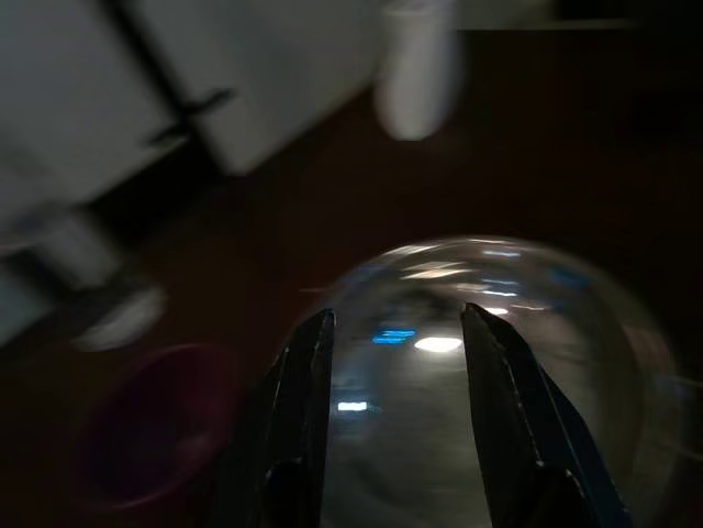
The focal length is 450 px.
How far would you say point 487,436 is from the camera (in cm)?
8.5

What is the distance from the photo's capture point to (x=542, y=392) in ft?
0.248

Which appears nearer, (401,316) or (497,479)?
(497,479)

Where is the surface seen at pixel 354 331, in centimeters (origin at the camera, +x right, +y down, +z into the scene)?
(0.0, 3.9, 26.3)

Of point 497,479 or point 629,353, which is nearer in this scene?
point 497,479

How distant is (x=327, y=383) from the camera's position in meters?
0.093

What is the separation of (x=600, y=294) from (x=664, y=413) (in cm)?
5.8

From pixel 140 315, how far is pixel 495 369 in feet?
1.293

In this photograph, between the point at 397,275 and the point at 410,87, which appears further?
the point at 410,87

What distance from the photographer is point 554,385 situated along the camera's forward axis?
0.079 metres

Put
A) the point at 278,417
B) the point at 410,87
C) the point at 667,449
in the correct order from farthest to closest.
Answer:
the point at 410,87 > the point at 667,449 > the point at 278,417

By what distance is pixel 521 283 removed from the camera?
22.2cm

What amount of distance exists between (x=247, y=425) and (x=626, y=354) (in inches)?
7.65

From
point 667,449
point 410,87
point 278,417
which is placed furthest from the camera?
point 410,87

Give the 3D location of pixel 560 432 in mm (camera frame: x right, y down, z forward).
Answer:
(32, 26, 70)

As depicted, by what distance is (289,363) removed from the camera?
83mm

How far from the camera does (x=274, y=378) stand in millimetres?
80

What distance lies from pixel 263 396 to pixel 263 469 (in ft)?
0.046

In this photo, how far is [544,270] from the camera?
0.220 meters

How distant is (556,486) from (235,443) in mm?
49

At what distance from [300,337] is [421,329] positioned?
0.160 m

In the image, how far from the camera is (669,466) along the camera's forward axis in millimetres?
173

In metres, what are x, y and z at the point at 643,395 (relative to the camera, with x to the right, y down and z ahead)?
(0.124, 0.056, 0.191)
